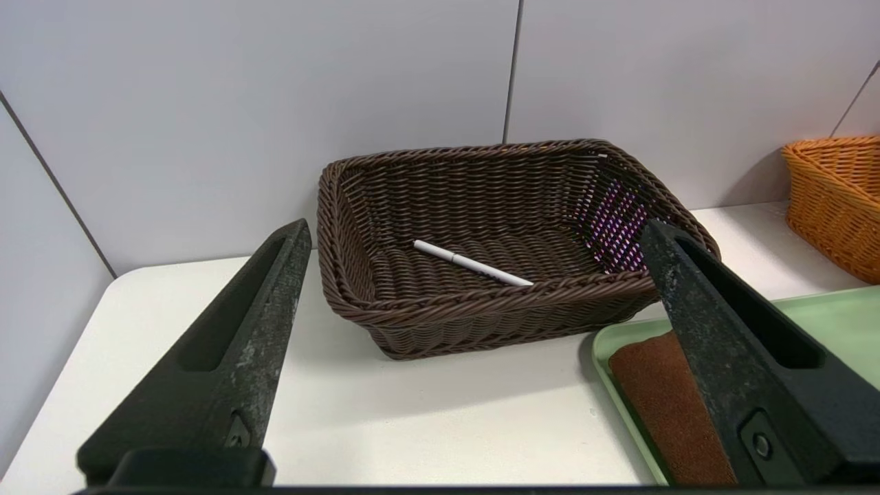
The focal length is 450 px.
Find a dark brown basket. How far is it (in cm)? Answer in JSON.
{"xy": [539, 207], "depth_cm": 48.1}
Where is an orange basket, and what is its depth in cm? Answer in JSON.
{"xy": [832, 217], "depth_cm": 46.7}
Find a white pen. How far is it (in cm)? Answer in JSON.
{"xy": [423, 246], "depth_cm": 45.6}
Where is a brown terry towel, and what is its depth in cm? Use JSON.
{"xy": [649, 363], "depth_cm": 31.3}
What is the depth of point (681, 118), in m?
0.464
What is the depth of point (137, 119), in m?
0.366
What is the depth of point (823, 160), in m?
0.517
